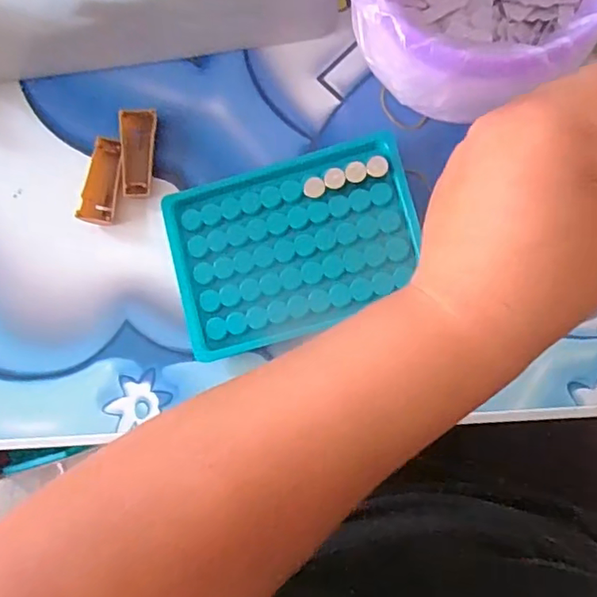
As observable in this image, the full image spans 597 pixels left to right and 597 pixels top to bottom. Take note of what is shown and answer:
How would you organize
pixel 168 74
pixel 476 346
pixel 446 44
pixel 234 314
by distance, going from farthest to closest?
pixel 168 74 → pixel 234 314 → pixel 446 44 → pixel 476 346

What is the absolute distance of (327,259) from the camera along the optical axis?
29.2 cm

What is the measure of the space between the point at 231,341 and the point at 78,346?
0.09 m

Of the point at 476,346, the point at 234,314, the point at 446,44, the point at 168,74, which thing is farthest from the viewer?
the point at 168,74

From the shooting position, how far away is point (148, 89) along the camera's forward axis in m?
0.33

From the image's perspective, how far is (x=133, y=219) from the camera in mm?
315

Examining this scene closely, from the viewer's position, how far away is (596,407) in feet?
0.90

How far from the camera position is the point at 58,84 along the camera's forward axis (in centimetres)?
33.5

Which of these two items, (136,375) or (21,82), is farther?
(21,82)

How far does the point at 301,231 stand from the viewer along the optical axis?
29.6 centimetres

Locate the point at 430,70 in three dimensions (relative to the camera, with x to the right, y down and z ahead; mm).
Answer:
(54, -93, 224)

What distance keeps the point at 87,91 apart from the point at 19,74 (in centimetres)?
4.4

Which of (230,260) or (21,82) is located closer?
(230,260)

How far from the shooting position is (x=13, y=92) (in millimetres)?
339

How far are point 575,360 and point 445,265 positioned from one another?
13.3 centimetres

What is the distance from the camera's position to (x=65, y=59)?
12.91 inches

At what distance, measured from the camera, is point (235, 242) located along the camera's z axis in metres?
0.30

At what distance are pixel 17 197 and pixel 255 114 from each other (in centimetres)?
14.9

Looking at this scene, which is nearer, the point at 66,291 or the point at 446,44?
the point at 446,44

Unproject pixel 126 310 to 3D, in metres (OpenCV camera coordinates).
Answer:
(-0.097, 0.007, 0.311)

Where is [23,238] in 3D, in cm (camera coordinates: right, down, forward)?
(-16.3, -3.6, 32.6)

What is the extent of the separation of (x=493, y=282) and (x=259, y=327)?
5.69 inches

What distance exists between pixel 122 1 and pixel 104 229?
0.12m
